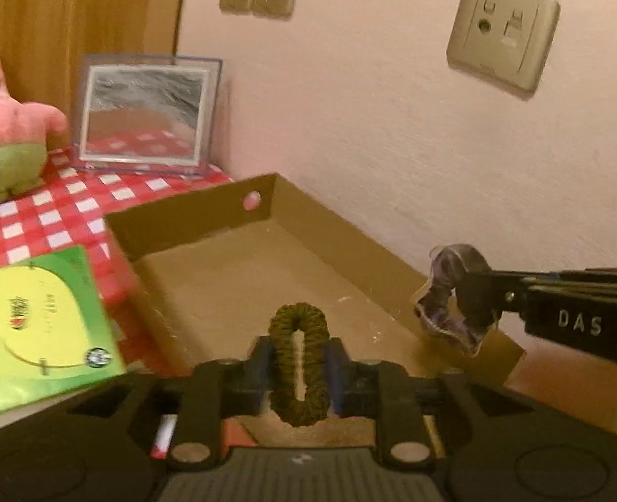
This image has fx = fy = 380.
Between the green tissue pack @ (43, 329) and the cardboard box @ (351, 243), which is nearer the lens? green tissue pack
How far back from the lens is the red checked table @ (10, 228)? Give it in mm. 362
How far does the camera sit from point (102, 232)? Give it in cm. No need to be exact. 40
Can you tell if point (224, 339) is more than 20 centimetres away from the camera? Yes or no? Yes.
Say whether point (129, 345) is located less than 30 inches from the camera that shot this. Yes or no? Yes.
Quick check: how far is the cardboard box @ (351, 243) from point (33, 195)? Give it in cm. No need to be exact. 44
